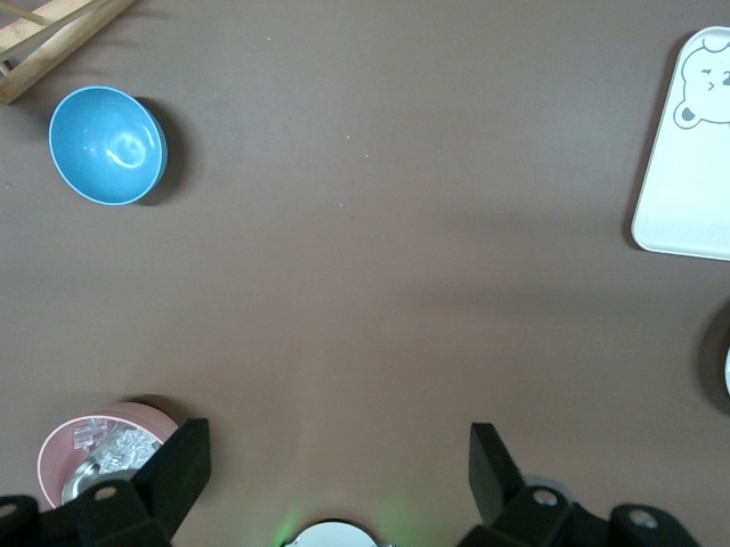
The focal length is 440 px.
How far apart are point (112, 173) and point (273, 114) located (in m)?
0.220

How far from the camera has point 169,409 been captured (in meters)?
0.661

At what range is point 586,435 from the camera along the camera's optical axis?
2.154ft

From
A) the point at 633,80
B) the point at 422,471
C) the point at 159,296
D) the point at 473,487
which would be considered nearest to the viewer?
the point at 473,487

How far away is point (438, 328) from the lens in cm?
62.0

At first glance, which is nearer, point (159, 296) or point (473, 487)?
point (473, 487)

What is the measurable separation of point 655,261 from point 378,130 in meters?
0.410

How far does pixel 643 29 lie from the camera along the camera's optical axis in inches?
20.54

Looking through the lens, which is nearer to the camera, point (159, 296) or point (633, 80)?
point (633, 80)

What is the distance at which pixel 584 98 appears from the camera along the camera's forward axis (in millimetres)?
542

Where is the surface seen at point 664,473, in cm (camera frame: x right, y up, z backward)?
(45.3, -29.9, -67.0)

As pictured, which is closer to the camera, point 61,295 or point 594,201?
point 594,201

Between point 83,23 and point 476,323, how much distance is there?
613mm

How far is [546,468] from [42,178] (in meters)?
0.828

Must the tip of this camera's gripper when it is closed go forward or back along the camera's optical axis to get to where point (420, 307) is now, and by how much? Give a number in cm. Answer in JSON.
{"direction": "forward", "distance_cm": 44.9}

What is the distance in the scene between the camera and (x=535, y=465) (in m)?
0.671

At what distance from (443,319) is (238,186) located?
329 millimetres

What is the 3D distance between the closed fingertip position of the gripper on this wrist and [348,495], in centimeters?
59.5

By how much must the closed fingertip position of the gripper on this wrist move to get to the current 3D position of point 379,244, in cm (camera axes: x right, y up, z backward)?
(2.5, 10.8, -42.8)

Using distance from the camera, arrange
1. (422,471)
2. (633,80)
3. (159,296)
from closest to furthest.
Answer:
(633,80), (159,296), (422,471)

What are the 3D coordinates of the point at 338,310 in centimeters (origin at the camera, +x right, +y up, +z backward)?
(-4.2, -4.5, -61.7)

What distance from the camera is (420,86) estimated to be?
1.781 ft

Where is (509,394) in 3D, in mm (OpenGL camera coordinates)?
(205, -170, -643)

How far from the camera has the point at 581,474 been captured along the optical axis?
673mm

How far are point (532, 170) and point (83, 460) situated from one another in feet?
2.423

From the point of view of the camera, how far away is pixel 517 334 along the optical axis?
620 millimetres

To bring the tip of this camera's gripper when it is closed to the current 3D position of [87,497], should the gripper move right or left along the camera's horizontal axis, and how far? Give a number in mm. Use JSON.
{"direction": "left", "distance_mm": 57}
